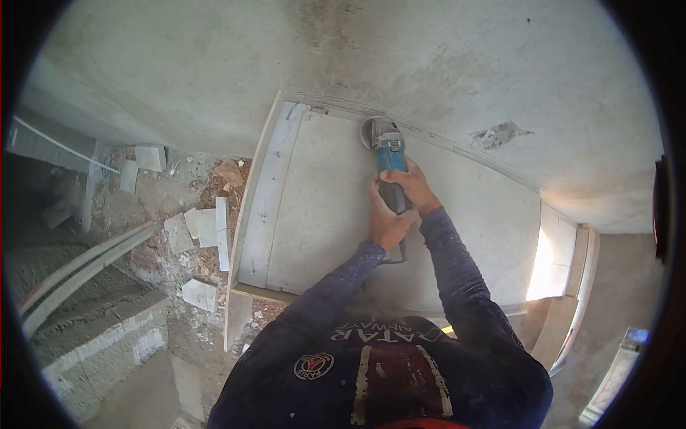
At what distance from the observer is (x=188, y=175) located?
1.332 meters

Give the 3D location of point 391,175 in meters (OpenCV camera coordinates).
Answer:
(0.108, -0.066, 0.410)

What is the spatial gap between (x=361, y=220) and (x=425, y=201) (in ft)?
0.537

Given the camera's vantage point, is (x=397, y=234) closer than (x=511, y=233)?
Yes

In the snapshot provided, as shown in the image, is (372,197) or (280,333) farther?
(372,197)

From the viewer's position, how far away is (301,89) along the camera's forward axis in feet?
1.522

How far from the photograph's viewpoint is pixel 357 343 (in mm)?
267

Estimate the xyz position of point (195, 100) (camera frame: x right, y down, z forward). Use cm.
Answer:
(-45.6, -35.9, 54.2)

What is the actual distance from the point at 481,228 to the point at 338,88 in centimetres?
55.0

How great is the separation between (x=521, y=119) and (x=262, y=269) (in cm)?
69.9

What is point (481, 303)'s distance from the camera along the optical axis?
31.0cm

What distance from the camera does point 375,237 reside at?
416 mm

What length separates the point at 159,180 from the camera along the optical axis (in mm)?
1305

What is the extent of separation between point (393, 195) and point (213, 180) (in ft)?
4.379

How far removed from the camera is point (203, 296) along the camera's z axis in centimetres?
124.2

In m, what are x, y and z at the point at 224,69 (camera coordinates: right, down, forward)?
(-0.257, -0.328, 0.385)

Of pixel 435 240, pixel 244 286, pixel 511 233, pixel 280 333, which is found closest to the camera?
pixel 280 333

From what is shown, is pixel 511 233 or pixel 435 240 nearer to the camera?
pixel 435 240

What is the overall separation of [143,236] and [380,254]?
1572mm

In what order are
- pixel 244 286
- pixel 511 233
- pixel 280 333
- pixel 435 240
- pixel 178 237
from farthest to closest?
1. pixel 178 237
2. pixel 511 233
3. pixel 244 286
4. pixel 435 240
5. pixel 280 333

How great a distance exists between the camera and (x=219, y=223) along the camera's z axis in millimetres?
1313

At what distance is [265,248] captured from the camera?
498 millimetres

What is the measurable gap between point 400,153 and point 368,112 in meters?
0.165
